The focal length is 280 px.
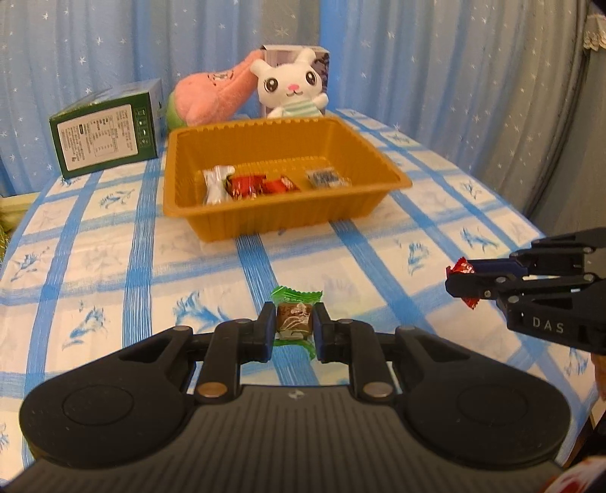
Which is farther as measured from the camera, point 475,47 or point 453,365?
point 475,47

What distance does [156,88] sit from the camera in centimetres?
48.2

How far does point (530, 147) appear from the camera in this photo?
871 mm

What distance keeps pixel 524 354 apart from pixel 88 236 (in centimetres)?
51.7

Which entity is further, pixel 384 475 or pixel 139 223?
pixel 139 223

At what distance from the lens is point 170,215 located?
23.5 cm

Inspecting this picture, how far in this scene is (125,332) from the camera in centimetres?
20.6

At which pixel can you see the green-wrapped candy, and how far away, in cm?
(294, 321), 14.3 cm

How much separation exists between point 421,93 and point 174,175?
815 mm

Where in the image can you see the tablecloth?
[114,266]

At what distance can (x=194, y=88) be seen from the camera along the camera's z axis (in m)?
0.482

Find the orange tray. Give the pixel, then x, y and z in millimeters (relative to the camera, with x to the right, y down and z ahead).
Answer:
(288, 222), at (-8, -20, 315)

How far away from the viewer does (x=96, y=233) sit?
296 millimetres

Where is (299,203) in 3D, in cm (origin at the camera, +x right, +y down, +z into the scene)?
(0.3, -3.7, 28.9)

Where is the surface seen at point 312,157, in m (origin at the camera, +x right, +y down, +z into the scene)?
(0.028, -0.137, 0.460)

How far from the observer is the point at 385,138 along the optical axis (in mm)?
588

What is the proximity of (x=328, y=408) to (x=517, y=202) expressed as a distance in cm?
143.1

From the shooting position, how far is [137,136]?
16.47 inches

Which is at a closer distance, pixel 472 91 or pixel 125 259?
pixel 125 259

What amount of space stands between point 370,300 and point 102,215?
1.160 ft
